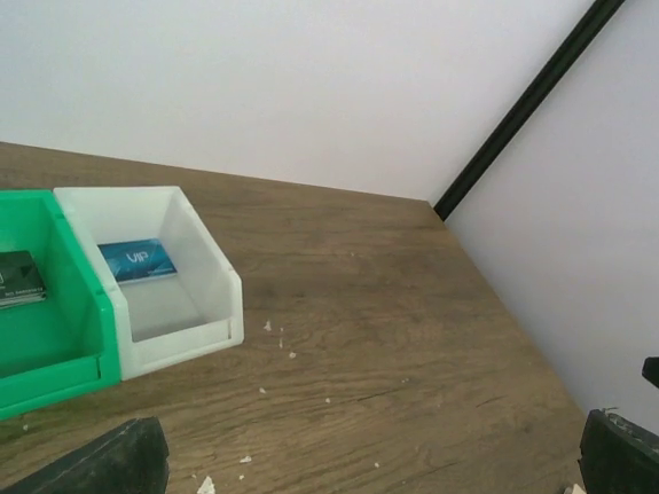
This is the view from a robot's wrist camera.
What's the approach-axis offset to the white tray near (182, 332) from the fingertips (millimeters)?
The white tray near (182, 332) is 277 millimeters ahead.
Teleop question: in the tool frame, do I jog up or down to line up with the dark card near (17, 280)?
To aim directly at the dark card near (17, 280), the end effector must shift, in its own frame, down.
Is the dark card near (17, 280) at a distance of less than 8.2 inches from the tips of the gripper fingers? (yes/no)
No.
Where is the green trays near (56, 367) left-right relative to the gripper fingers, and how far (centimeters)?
Roughly 23.7 centimeters left for the green trays near (56, 367).
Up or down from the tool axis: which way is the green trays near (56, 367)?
In the gripper's frame, pointing straight at the green trays near (56, 367) requires the gripper to move down.
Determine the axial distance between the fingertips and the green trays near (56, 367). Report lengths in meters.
Roughly 0.202 meters ahead of the tips.
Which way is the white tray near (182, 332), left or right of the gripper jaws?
Left, no doubt.
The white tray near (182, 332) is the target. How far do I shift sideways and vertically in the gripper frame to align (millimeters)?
The in-plane displacement from the gripper axis to the white tray near (182, 332) amounts to 173 millimeters left and 144 millimeters down.
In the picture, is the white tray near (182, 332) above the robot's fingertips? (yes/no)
Yes.
